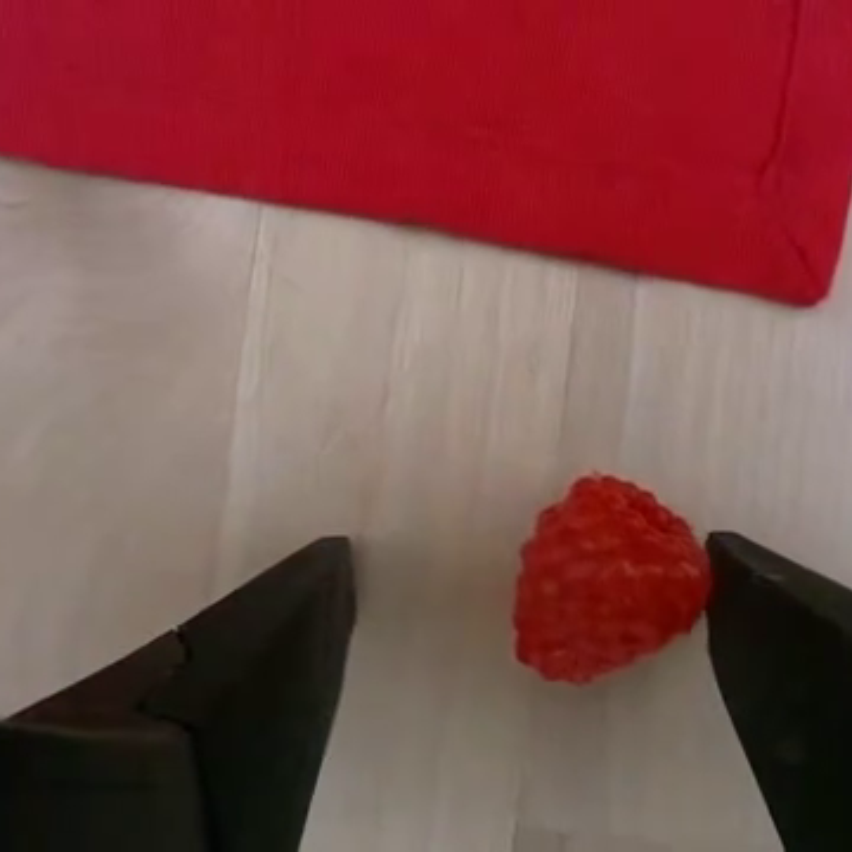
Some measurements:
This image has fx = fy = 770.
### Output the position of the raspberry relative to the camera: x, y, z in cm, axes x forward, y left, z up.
[8.9, -2.1, -1.7]

